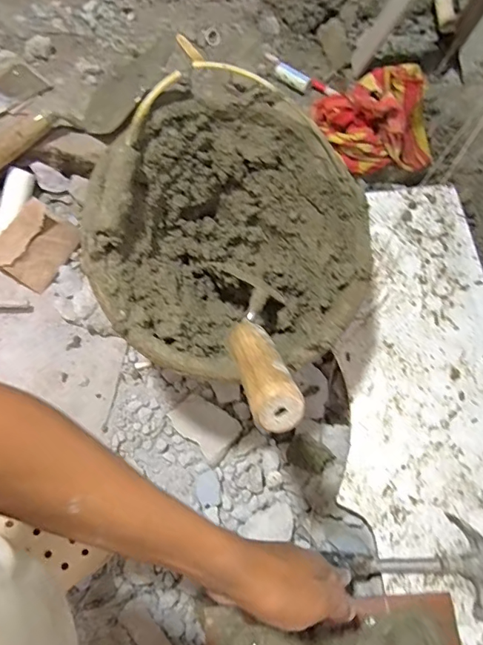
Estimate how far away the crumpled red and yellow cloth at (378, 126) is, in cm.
59.9
